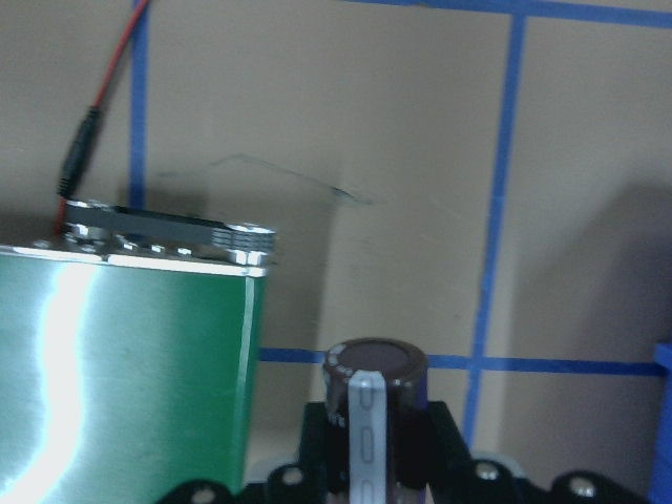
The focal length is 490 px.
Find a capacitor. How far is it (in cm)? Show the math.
Location: (374, 375)
Edges: (327, 422), (426, 420)
Span in pixels = sqrt((426 - 327)^2 + (422 - 420)^2) = 99 px
Real span ≈ 2.8 cm
Distance = focal length * real span / span in pixels = 490 * 2.8 / 99 = 13.9 cm
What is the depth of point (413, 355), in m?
0.148
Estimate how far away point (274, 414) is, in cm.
33.3
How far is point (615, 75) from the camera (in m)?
0.310
